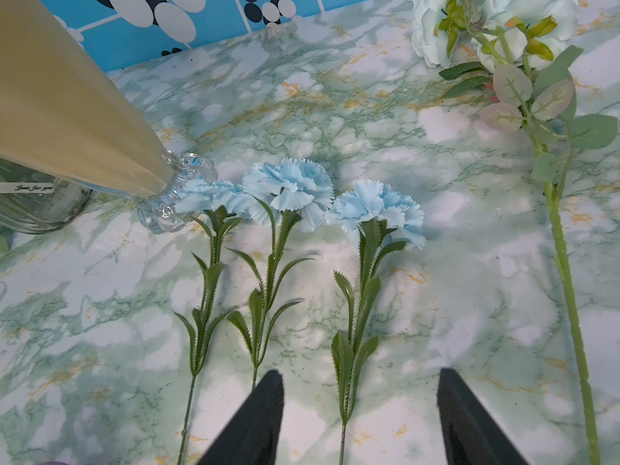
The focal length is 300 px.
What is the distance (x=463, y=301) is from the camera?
0.198 m

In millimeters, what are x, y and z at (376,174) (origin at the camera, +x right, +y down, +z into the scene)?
(63, -50, 266)

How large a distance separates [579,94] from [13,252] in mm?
626

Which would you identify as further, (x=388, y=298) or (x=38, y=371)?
(x=38, y=371)

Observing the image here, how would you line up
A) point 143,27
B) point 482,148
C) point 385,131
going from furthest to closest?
point 143,27 > point 385,131 > point 482,148

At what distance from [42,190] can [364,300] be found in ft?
1.268

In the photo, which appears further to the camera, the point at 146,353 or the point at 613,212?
the point at 146,353

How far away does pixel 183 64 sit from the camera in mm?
476

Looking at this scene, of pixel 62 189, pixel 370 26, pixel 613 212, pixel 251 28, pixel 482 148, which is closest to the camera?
pixel 613 212

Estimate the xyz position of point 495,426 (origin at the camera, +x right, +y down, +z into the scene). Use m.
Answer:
(0.044, 0.043, 0.068)

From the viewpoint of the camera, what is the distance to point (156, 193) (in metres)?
0.319

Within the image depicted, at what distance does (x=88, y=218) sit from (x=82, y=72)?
212 millimetres

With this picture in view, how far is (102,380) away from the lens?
290 mm

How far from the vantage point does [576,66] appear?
22.9cm

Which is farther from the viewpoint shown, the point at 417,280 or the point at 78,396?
the point at 78,396

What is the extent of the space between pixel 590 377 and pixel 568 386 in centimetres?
1.4

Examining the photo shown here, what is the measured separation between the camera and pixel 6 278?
0.400m

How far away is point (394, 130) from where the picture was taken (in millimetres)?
278

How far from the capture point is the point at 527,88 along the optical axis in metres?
0.188

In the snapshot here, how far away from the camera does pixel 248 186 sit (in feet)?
0.819

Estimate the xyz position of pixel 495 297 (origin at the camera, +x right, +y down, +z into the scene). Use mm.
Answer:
(127, 41, 190)

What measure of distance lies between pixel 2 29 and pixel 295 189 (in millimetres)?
182

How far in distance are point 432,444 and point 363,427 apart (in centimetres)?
4.2
